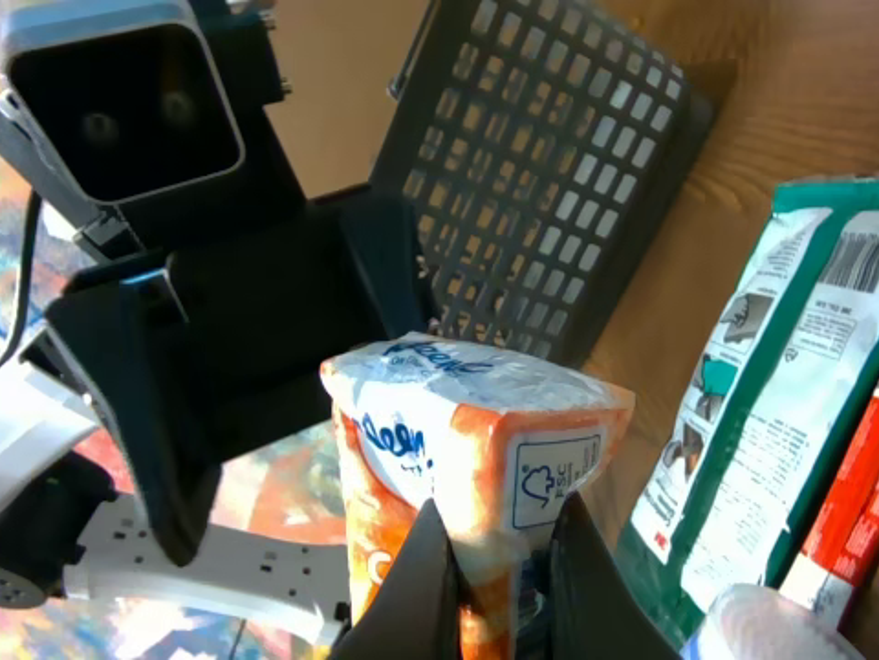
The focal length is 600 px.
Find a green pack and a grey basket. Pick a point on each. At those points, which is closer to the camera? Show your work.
Green pack: at (815, 310), depth ≈ 32.7 cm
Grey basket: at (550, 121), depth ≈ 51.9 cm
Comparison: 32.7 < 51.9
Answer: green pack
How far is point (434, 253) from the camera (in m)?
0.541
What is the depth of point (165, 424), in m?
0.134
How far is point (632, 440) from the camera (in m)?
0.485
